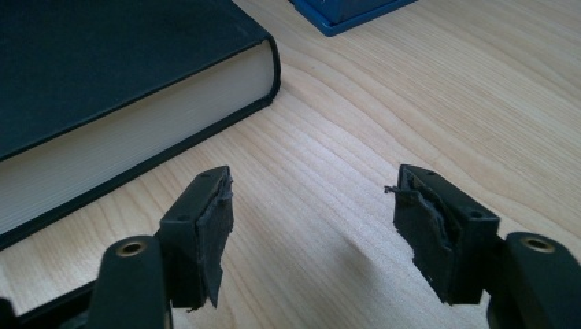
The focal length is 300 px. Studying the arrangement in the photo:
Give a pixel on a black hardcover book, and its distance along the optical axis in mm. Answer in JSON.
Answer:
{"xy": [103, 62], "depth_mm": 116}

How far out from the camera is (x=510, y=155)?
151 millimetres

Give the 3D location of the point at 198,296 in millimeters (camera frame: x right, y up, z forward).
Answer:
(-21, -30, 67)

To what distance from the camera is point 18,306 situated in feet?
0.347

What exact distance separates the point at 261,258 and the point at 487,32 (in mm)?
212

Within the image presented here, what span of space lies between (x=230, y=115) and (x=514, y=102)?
0.161 meters

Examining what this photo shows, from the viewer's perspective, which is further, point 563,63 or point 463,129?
point 563,63

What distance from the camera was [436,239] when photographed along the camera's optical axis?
0.074 metres

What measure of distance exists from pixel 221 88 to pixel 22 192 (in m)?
0.084

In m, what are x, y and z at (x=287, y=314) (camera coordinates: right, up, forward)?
(-0.001, -0.055, 0.109)

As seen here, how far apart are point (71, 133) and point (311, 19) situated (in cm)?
15.5

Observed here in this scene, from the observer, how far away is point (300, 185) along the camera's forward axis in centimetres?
13.6

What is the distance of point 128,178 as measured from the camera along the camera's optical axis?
0.131 metres

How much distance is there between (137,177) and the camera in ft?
0.440

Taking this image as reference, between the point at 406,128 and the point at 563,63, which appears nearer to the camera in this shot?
the point at 406,128

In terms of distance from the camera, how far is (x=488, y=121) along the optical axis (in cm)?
16.2

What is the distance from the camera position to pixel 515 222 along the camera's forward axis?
0.132 meters

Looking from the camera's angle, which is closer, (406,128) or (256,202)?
(256,202)
